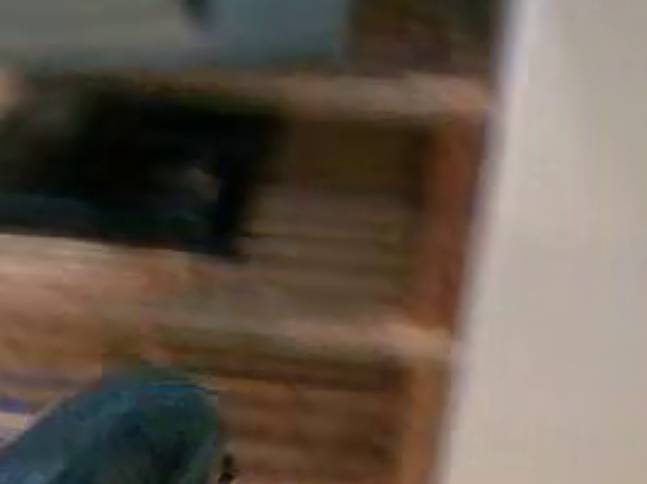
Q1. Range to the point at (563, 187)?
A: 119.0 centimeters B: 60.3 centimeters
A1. B: 60.3 centimeters

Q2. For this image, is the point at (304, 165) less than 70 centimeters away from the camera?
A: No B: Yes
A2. A: No

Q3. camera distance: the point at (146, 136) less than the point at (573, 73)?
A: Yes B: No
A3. B: No

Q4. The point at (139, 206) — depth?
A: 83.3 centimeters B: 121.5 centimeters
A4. A: 83.3 centimeters

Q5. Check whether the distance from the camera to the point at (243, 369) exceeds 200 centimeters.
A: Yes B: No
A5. B: No

